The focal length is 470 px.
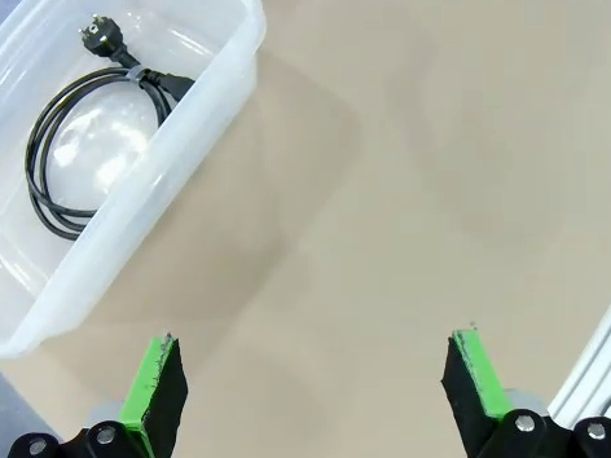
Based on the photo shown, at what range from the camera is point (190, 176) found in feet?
1.328

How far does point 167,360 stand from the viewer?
125 mm

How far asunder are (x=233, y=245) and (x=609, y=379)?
0.485 meters

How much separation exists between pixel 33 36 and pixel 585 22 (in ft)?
1.814

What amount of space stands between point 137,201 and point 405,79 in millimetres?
257

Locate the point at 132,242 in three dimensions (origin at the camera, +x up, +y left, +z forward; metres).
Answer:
(-0.010, 0.144, 0.374)

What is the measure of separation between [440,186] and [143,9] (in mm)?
331

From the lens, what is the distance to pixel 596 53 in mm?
405

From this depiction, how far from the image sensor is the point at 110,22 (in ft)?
1.256

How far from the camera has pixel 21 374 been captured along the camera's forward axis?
0.385m

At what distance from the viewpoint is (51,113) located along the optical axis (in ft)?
1.314

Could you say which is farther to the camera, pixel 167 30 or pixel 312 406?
pixel 167 30

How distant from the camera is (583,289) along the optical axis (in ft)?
1.206

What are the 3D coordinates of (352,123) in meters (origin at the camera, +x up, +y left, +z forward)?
(0.093, -0.041, 0.405)

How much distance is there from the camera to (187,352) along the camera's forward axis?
381 millimetres

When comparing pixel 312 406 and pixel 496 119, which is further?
pixel 496 119

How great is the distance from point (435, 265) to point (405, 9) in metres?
0.252

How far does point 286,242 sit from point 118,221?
143 mm

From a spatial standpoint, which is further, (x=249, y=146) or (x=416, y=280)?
(x=249, y=146)

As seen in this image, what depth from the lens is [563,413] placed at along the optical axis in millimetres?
482

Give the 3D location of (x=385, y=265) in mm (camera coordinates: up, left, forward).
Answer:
(-30, -66, 383)
